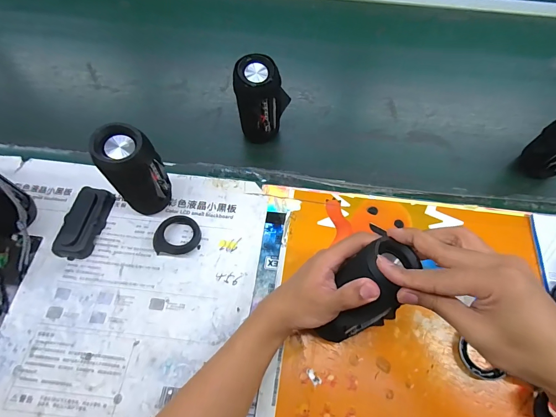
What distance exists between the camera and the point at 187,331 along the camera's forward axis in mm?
434

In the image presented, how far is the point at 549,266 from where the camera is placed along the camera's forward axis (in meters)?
0.44

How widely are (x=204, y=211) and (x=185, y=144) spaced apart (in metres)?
0.13

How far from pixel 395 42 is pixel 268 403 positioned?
0.74m

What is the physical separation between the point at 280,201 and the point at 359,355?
242mm

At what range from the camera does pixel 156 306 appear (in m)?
0.45

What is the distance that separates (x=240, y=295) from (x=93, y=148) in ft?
0.84

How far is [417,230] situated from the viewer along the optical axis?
0.31 metres

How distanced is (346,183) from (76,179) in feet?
1.40

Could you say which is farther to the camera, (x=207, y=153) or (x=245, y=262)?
(x=207, y=153)

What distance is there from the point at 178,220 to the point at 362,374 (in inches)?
12.86

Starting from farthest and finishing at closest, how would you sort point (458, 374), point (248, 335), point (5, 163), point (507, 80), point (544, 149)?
point (507, 80) > point (5, 163) > point (544, 149) > point (458, 374) > point (248, 335)

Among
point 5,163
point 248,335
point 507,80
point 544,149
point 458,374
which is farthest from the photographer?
point 507,80

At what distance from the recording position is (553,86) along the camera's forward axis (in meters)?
0.60

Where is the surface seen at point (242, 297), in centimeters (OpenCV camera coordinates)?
(-4.8, 12.2, 44.8)

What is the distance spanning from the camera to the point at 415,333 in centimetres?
41.8

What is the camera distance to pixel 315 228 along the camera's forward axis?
48.4 centimetres

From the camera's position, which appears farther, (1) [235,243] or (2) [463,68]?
(2) [463,68]

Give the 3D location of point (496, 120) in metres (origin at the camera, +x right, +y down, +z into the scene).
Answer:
(0.408, -0.165, 0.568)

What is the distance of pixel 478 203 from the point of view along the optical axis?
496mm

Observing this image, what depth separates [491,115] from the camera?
574mm

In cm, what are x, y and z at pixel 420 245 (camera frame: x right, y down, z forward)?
(14.0, 3.6, 30.7)

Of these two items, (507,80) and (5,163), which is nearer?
(5,163)
